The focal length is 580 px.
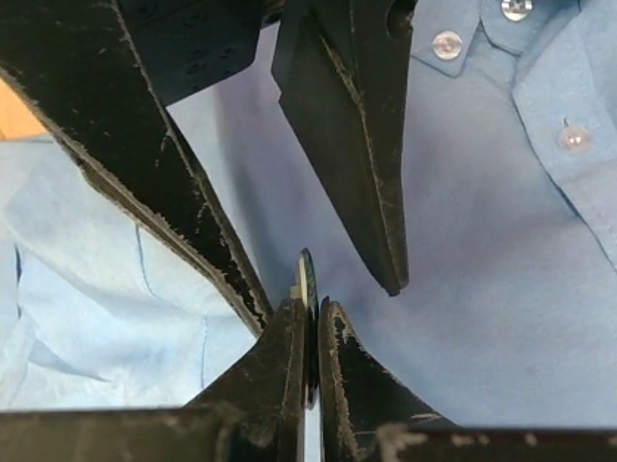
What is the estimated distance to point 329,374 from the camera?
0.307ft

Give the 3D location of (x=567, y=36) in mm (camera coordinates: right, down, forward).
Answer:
(100, -76, 223)

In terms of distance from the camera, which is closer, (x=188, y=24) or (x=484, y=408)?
(x=188, y=24)

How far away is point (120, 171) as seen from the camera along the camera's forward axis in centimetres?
11.3

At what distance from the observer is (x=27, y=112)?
33.6 centimetres

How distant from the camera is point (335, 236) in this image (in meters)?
0.260

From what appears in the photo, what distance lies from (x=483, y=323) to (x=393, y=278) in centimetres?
9.1

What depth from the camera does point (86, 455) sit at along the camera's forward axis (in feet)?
0.106

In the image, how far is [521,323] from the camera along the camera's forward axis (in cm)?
23.5

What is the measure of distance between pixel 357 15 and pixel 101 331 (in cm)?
22.9

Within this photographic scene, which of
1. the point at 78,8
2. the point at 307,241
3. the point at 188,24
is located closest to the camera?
the point at 78,8

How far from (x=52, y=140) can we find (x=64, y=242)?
73mm

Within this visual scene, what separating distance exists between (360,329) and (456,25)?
0.136 m

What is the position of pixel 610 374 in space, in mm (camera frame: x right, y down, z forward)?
(119, 56, 224)

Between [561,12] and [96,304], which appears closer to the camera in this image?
[561,12]

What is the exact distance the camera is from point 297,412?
81mm

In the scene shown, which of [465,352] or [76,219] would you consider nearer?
[465,352]

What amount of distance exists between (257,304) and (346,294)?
0.111 metres

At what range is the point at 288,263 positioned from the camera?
0.865ft

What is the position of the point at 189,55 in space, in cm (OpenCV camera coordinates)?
(-3.0, -4.5, 15.0)

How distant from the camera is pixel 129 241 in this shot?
26.8cm

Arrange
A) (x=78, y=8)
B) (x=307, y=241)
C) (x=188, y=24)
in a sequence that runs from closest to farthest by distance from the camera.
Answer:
(x=78, y=8)
(x=188, y=24)
(x=307, y=241)

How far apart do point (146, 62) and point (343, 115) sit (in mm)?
49
